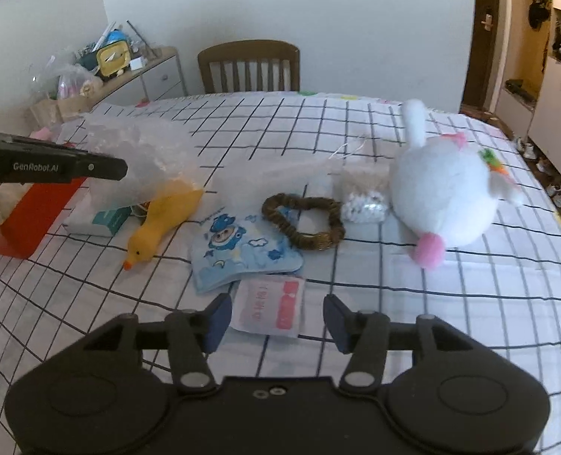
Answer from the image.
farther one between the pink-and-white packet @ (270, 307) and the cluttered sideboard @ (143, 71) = cluttered sideboard
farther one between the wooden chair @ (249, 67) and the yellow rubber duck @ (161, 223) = wooden chair
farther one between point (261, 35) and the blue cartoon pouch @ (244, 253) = point (261, 35)
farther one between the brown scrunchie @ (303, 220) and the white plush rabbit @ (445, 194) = brown scrunchie
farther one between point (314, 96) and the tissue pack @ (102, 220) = point (314, 96)
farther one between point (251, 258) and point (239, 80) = point (239, 80)
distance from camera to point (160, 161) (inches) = 9.0
